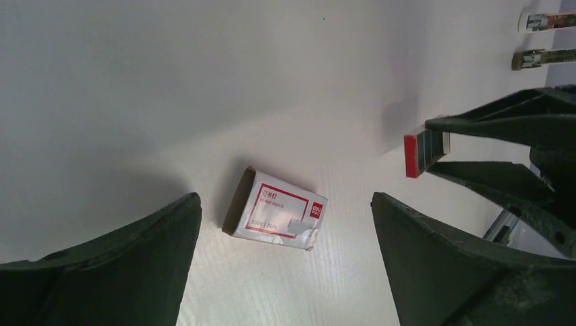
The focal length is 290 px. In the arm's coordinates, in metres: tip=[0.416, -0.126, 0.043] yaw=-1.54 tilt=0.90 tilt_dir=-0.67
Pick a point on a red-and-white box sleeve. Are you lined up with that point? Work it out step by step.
Red-and-white box sleeve: pixel (276, 219)
Where the gripper would land if lowered vertically: (262, 189)
Offset right in the picture ≈ 0.010 m
Offset up in the picture ≈ -0.020 m
Picture right, in the arm's axes = (cos(yaw), sin(yaw)) = (cos(-1.54), sin(-1.54)) = (0.031, -1.000)
Picture up, in the arm's axes = (-sin(yaw), cos(yaw)) = (1.000, 0.031)
Move = offset right × picture right + offset up × picture up = 0.010 × (0.031, -1.000) + (-0.020) × (1.000, 0.031) = (-0.020, -0.011) m
New position = tip + move = (0.416, -0.126) + (-0.020, -0.011) = (0.396, -0.137) m
Length of the move = √((-0.020)² + (-0.011)²) = 0.023 m
Lined up (within 0.02 m)? 0.023 ≥ 0.02, so no
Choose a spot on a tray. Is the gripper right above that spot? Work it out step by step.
Tray: pixel (425, 145)
Where the gripper would land if lowered vertically: (262, 189)
Offset right in the picture ≈ 0.156 m
Offset up in the picture ≈ 0.010 m
Picture right, in the arm's axes = (cos(yaw), sin(yaw)) = (cos(-1.54), sin(-1.54)) = (0.031, -1.000)
Picture up, in the arm's axes = (-sin(yaw), cos(yaw)) = (1.000, 0.031)
Move = offset right × picture right + offset up × picture up = 0.156 × (0.031, -1.000) + 0.010 × (1.000, 0.031) = (0.015, -0.156) m
New position = tip + move = (0.416, -0.126) + (0.015, -0.156) = (0.431, -0.282) m
Length of the move = √(0.015² + (-0.156)²) = 0.157 m
Lined up (within 0.02 m)? 0.157 ≥ 0.02, so no
